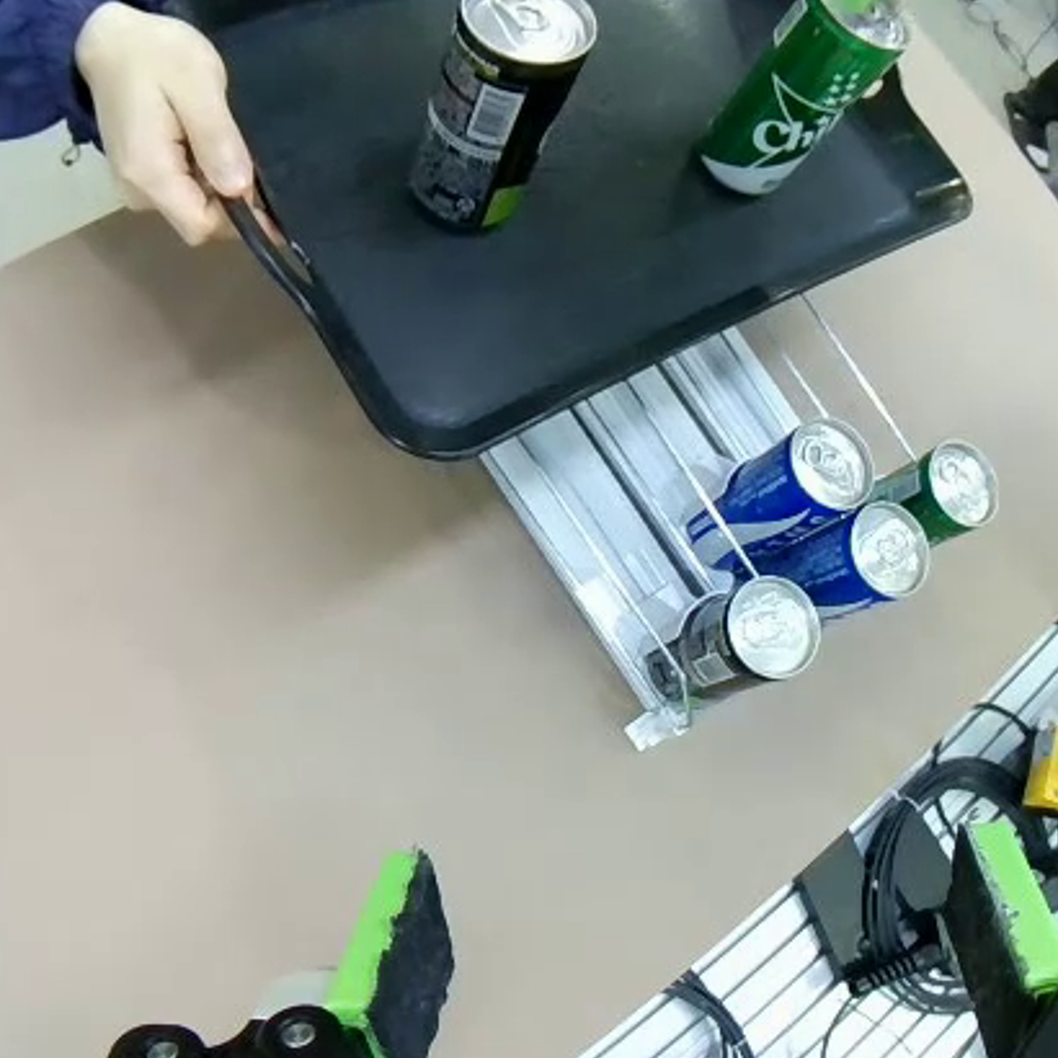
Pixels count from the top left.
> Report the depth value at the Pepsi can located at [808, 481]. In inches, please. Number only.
18
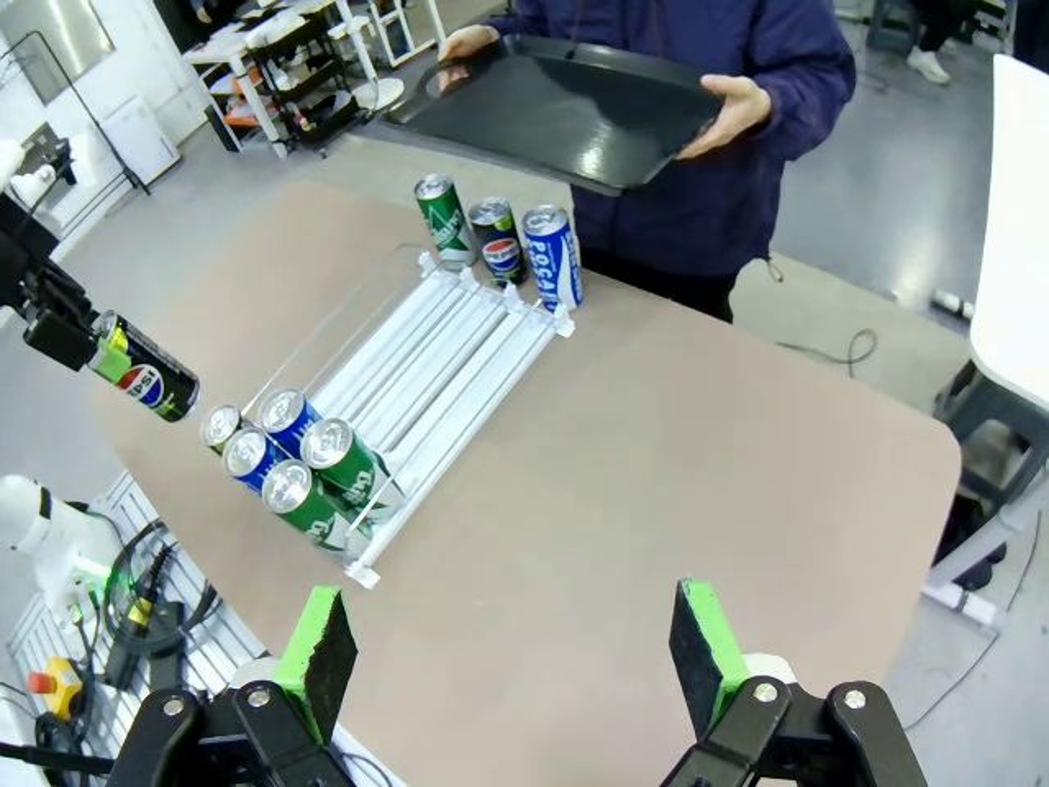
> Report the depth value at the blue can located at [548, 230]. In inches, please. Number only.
24
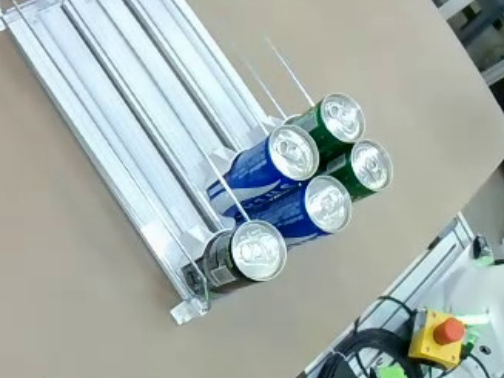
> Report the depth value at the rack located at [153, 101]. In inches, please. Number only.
23
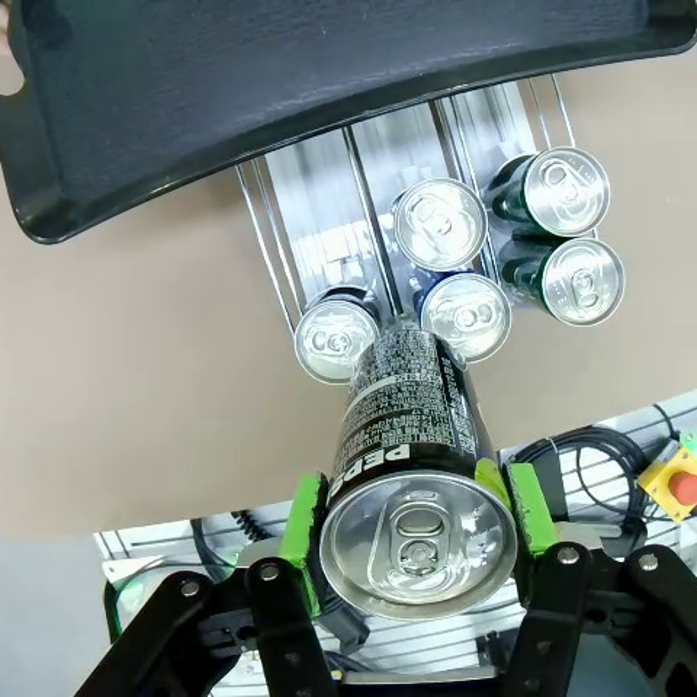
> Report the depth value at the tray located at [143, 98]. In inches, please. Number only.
10
